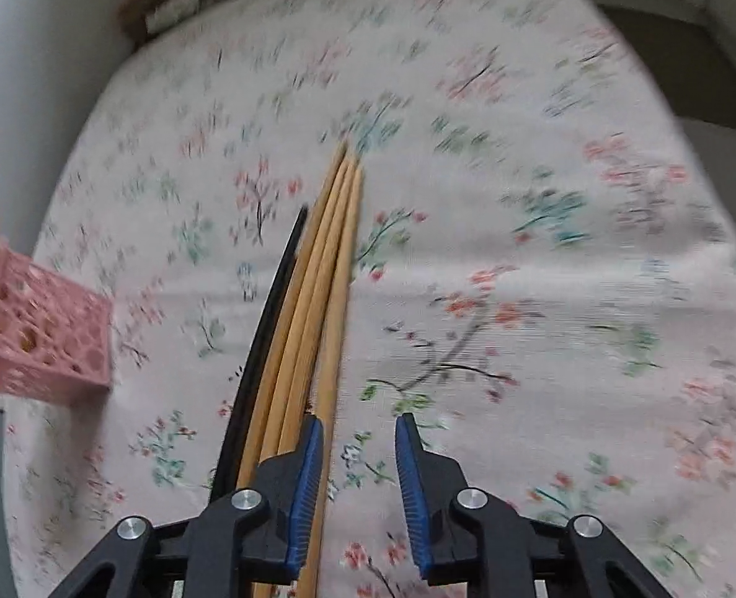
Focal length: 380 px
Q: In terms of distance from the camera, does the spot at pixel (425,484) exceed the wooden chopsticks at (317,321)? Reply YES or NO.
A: NO
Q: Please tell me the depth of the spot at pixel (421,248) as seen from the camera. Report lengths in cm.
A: 16.8 centimetres
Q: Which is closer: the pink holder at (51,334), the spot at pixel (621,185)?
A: the spot at pixel (621,185)
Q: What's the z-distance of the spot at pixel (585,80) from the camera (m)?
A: 0.168 metres
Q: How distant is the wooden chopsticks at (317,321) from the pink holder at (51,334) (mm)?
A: 169 millimetres
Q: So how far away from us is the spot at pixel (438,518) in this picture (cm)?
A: 7.1 centimetres
